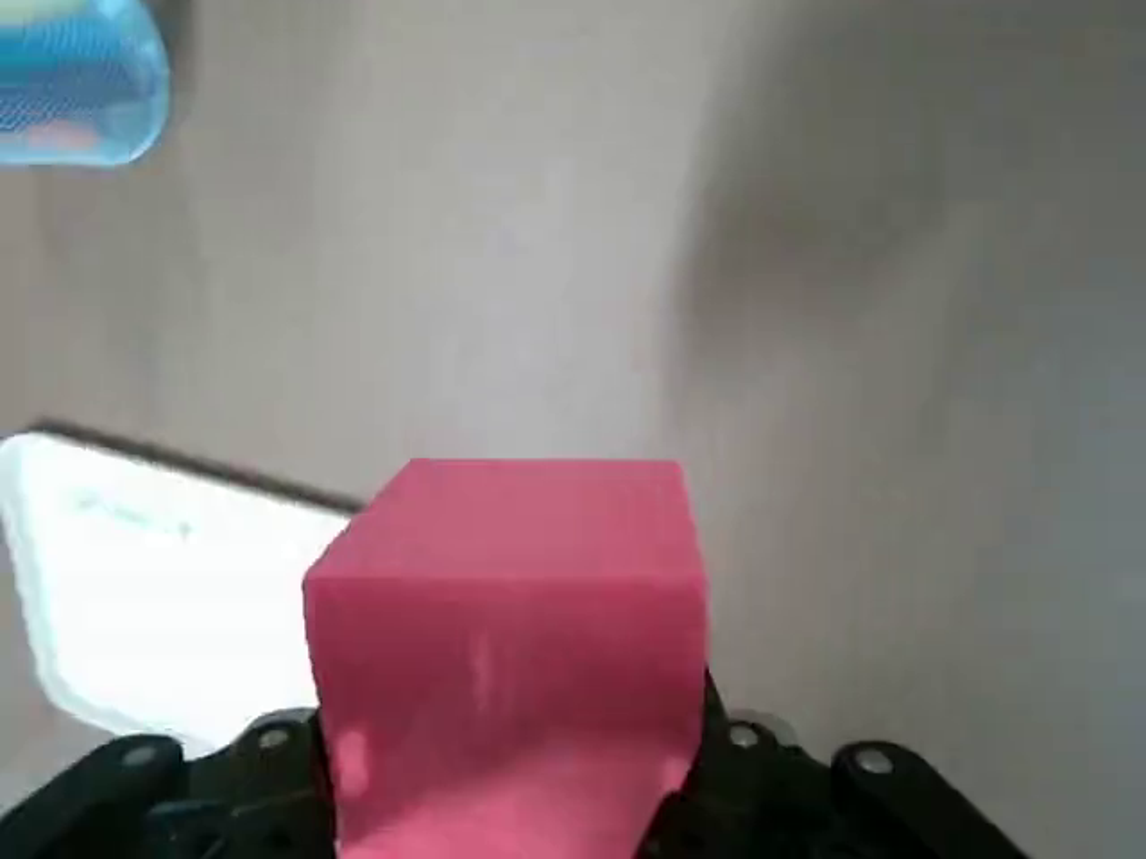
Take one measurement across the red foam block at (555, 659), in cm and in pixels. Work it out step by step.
Actual size ≈ 5.8 cm
Edge pixels: (312, 659), (704, 659)
Size in the image = 704 − 312 = 392 px
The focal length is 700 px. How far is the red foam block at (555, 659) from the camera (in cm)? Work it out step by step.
Depth = focal length × actual size / size in the image = 700 × 5.8 / 392 = 10.4 cm
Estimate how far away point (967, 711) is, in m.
0.336
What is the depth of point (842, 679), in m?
0.343
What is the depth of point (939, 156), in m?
0.247
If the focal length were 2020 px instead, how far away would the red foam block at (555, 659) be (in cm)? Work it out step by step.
Depth = focal length × actual size / size in the image = 2020 × 5.8 / 392 = 29.9 cm
